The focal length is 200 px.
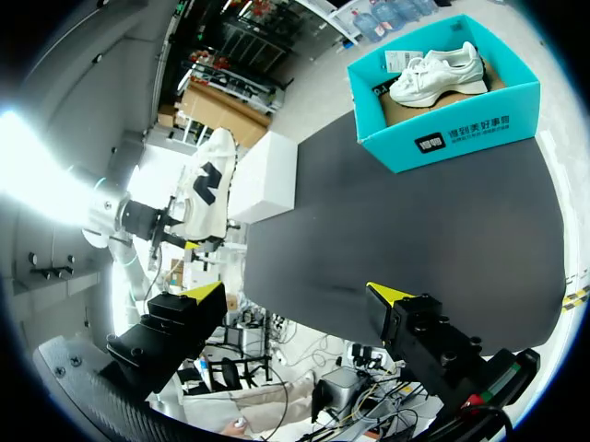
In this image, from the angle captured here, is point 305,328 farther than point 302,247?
Yes

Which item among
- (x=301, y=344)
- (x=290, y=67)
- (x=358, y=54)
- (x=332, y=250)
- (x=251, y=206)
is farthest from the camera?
(x=290, y=67)

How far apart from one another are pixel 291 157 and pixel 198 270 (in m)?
3.461

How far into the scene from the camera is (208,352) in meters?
1.919

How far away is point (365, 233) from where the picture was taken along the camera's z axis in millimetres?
463

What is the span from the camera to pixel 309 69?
2.689 m

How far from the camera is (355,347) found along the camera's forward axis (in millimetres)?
970

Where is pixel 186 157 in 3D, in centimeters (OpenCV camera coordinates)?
(-284.6, -155.9, 437.1)

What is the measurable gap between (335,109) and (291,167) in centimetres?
158.2

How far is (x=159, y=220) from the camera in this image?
33.1 centimetres

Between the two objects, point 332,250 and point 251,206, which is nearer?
point 332,250

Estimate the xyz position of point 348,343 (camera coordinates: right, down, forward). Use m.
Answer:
(0.350, 0.829, 1.050)

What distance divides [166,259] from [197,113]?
302.0 cm

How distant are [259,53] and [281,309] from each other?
4881mm

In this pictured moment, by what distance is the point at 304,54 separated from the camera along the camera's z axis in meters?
2.566

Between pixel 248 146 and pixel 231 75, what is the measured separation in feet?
5.114

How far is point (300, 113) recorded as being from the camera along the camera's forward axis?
8.172 feet

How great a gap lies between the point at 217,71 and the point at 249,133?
138.7 cm

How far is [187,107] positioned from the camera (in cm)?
280.7

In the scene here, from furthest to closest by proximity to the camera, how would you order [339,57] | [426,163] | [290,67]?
[290,67]
[339,57]
[426,163]

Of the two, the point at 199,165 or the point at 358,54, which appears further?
the point at 358,54

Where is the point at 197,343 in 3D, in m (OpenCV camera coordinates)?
(-0.046, 0.060, 0.068)

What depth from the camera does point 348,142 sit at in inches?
22.62
